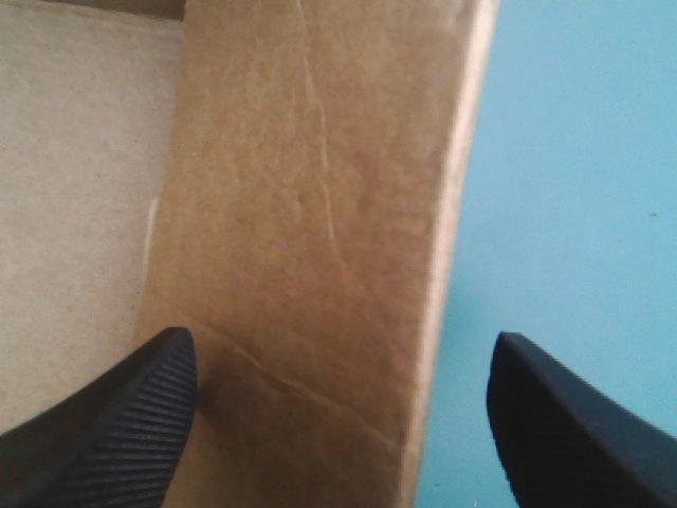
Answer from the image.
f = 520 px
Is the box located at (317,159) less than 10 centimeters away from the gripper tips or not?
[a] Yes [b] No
a

